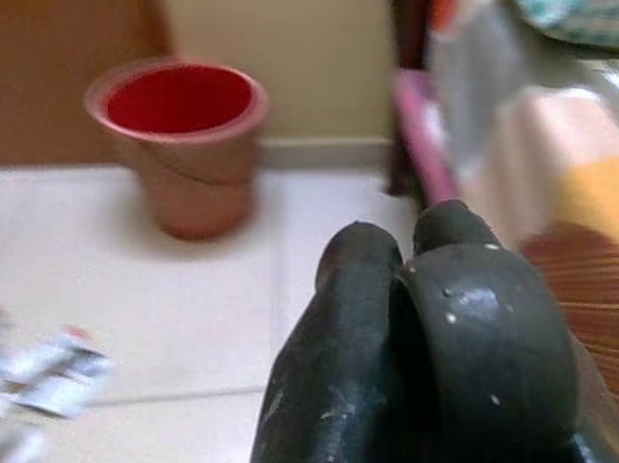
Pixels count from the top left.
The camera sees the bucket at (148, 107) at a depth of 102 centimetres.
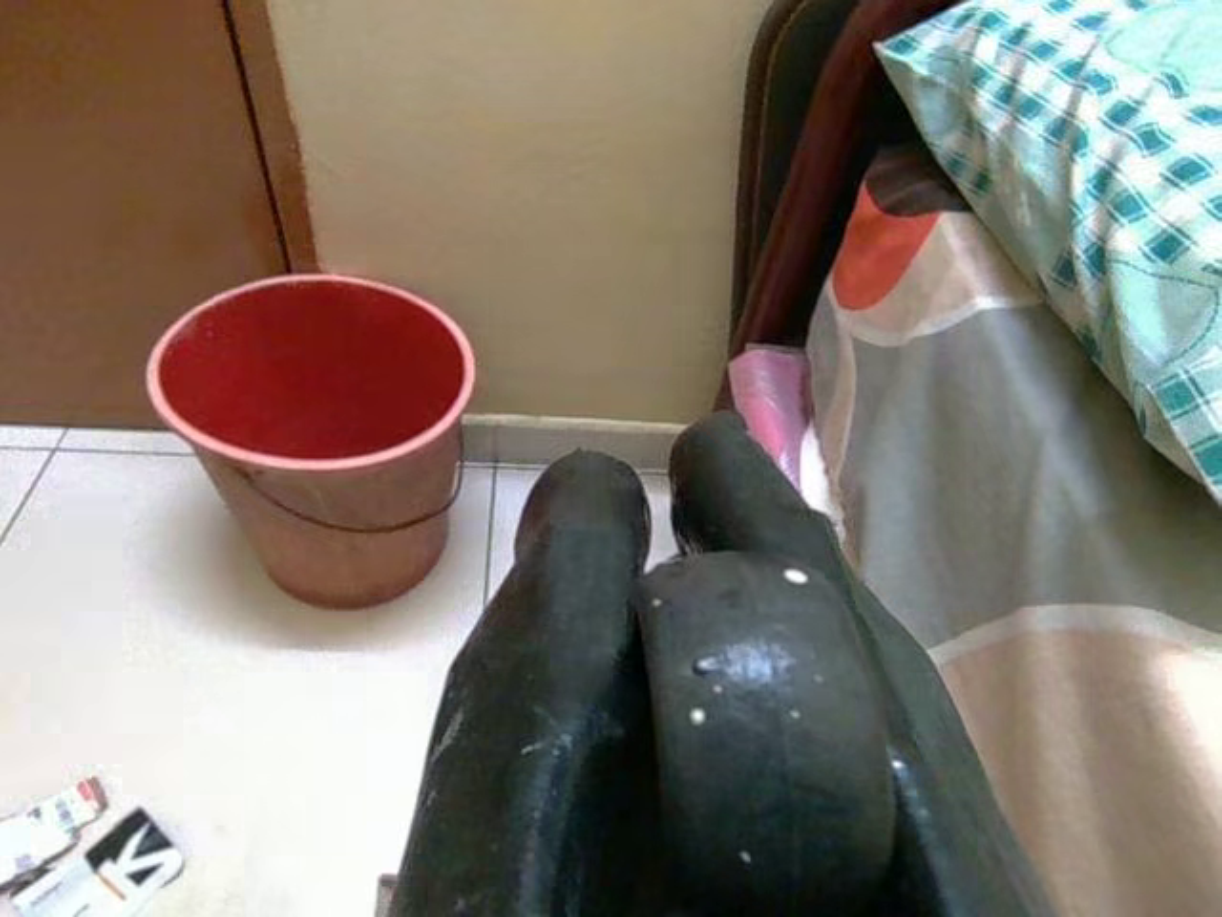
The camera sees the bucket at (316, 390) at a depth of 89 centimetres.
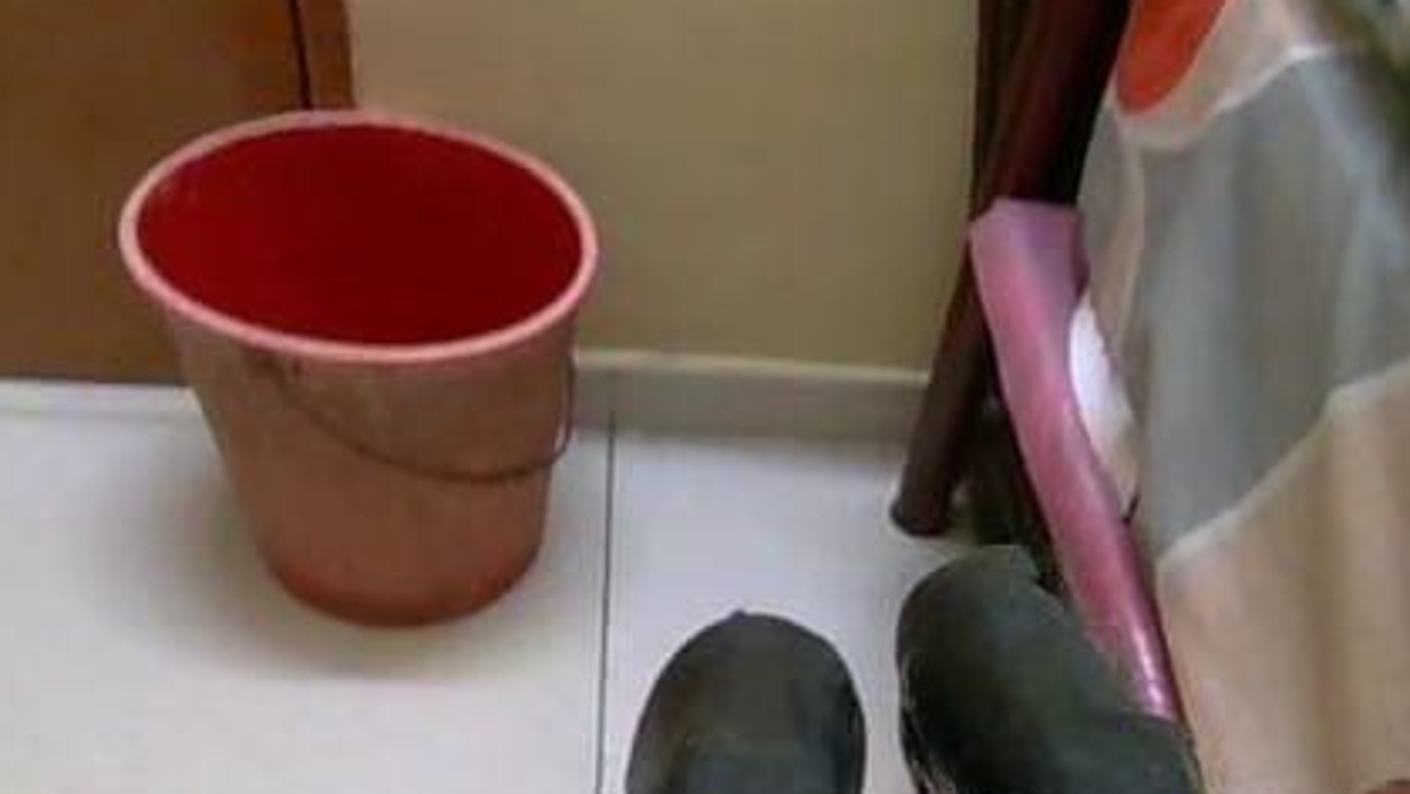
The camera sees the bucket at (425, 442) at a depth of 87 centimetres.
